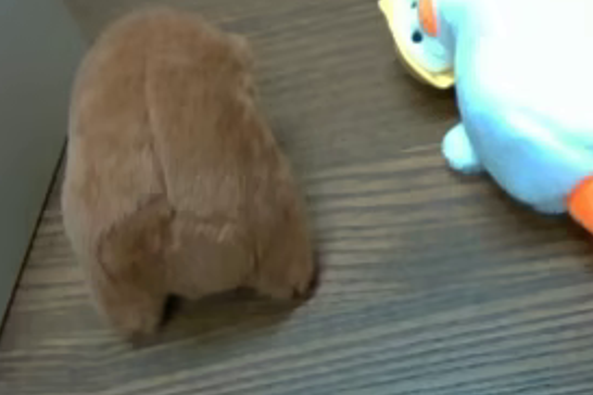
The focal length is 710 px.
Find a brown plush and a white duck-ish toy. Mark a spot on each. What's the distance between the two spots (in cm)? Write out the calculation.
Brown plush: at (183, 211), depth ~ 21.3 cm
White duck-ish toy: at (522, 27), depth ~ 23.3 cm
Offset across the image ~ 12.4 cm
Depth offset = 23.3 - 21.3 = 2.0 cm
Total distance = sqrt(offset across the image**2 + depth offset**2) = sqrt(12.4**2 + 2.0**2) = 12.6 cm
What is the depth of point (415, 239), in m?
0.266
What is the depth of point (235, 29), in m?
0.374
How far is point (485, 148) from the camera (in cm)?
24.9
